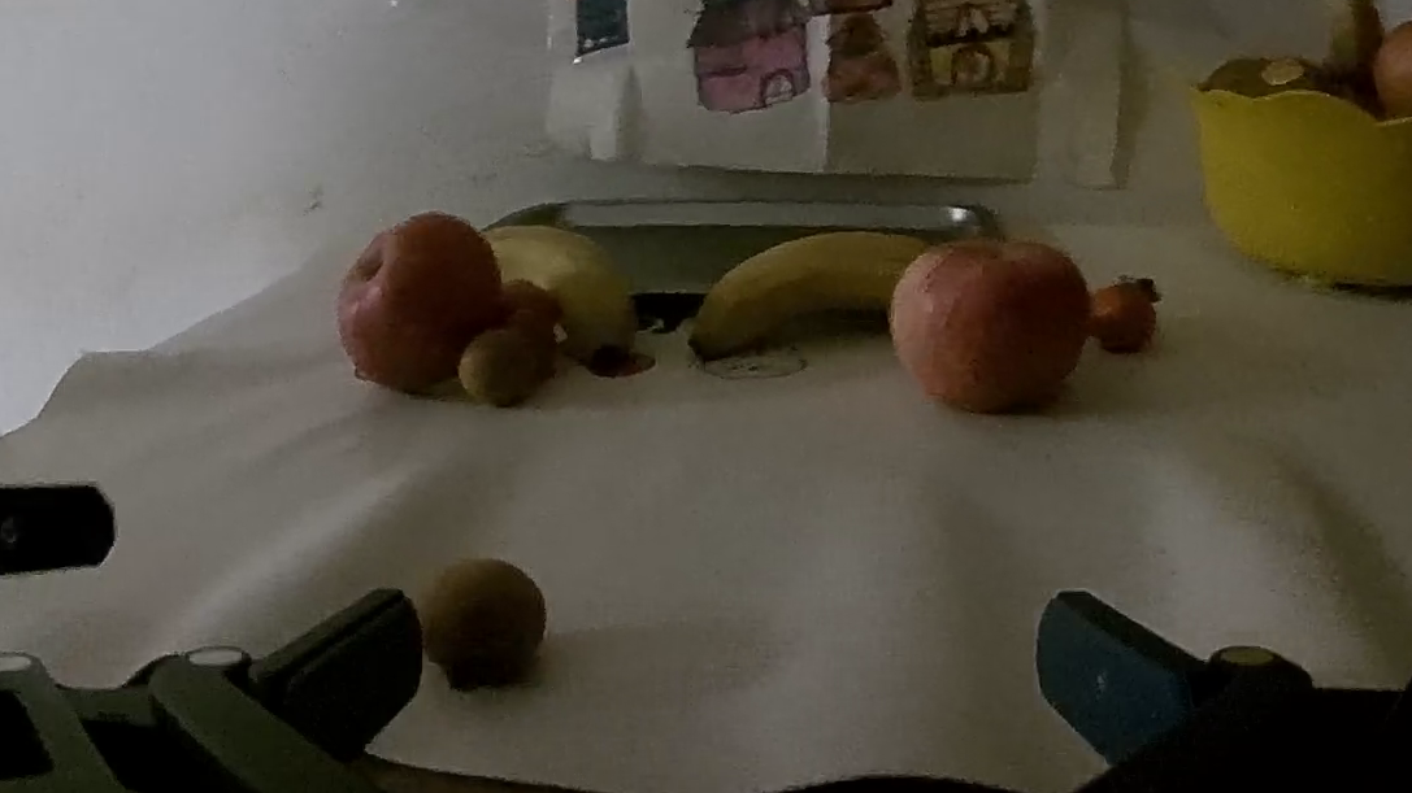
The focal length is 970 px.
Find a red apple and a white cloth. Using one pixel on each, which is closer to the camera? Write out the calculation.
Red apple: at (990, 318), depth ~ 31.4 cm
White cloth: at (802, 576), depth ~ 25.0 cm
Depths: 25.0 < 31.4
Closer: white cloth
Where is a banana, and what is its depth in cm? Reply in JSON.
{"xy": [557, 260], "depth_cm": 42.9}
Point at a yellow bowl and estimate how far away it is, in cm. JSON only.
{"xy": [1321, 190], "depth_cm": 41.4}
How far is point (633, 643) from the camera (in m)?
0.227
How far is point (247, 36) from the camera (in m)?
0.646
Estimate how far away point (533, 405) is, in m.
0.368
